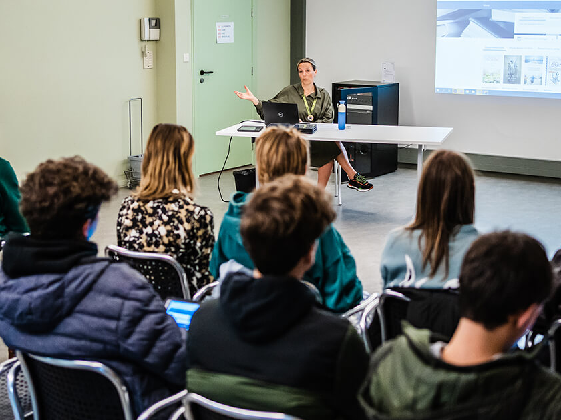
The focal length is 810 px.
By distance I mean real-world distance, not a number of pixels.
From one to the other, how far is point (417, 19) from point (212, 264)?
6.26m

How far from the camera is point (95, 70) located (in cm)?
746

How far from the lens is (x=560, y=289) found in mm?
2435

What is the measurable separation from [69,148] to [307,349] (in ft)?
19.8

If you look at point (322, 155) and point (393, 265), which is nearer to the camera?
point (393, 265)

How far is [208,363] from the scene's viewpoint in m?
1.82

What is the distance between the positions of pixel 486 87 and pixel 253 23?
2.59 m

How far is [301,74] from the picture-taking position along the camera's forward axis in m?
6.97

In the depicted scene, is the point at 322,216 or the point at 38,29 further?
the point at 38,29

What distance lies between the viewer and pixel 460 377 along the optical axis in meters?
1.33

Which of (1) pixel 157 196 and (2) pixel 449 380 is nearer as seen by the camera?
(2) pixel 449 380

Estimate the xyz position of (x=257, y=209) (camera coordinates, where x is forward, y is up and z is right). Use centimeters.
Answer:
(182, 0, -5)

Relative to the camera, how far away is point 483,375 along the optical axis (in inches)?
52.1

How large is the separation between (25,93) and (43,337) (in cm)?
514

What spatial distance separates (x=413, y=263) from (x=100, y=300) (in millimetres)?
1009

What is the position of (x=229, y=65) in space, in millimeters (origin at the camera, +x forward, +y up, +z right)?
(8576, 1519, -533)

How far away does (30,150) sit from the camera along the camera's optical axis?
7.00m

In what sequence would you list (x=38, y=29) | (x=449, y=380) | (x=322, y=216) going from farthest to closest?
(x=38, y=29) → (x=322, y=216) → (x=449, y=380)

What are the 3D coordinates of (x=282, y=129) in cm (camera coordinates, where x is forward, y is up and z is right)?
(324, 32, 1)

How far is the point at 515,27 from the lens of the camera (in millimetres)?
7923

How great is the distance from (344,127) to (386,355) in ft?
17.4

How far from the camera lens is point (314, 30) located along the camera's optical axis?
30.5ft

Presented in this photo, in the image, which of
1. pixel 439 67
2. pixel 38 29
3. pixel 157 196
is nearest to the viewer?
pixel 157 196
